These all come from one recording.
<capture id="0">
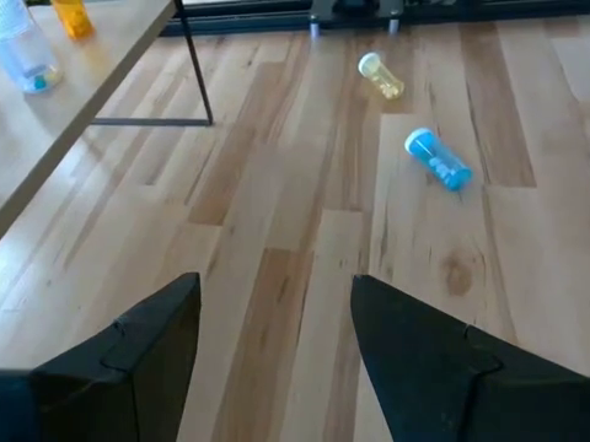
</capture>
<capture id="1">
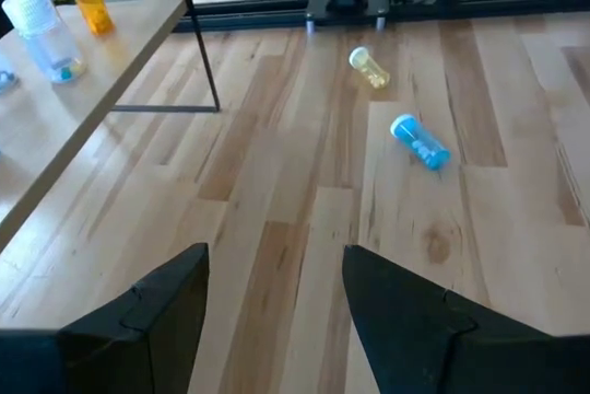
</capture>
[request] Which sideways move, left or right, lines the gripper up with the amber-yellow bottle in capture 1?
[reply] left
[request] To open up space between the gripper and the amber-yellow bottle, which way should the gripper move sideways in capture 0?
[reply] right
